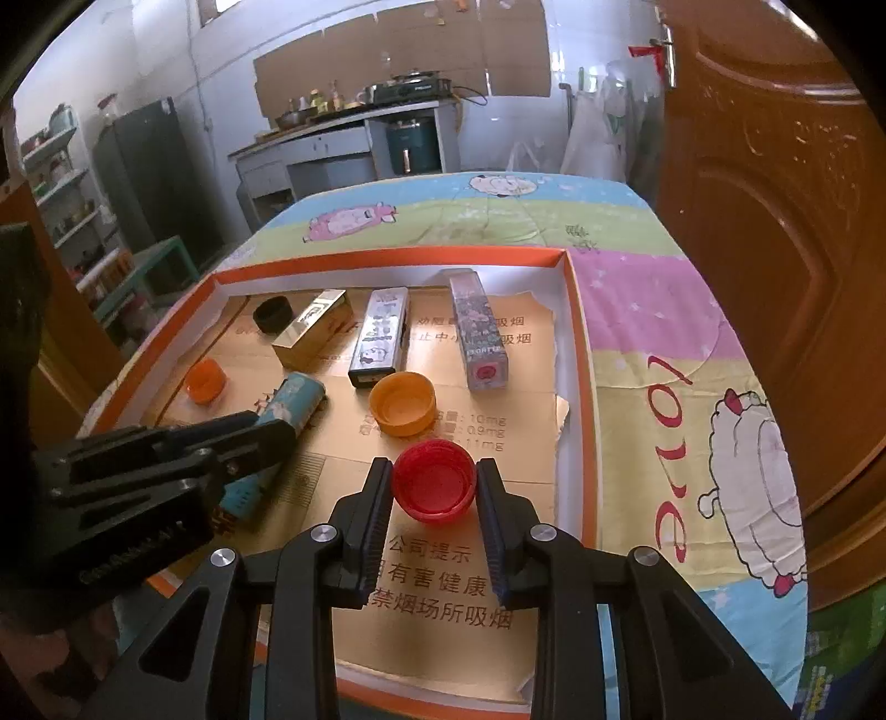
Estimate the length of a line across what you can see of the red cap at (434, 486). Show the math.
True size ≈ 3.0 cm
Edge pixels: (434, 439), (434, 523)
Size in the image = 523 - 439 = 84 px
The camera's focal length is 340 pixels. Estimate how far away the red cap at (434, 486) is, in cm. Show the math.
Distance from the camera = focal length × true size / size in the image = 340 × 3.0 / 84 = 12.1 cm
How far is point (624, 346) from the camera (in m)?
0.18
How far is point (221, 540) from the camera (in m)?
0.12
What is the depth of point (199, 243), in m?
2.04
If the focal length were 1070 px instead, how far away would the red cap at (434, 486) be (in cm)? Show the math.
Distance from the camera = focal length × true size / size in the image = 1070 × 3.0 / 84 = 38.2 cm
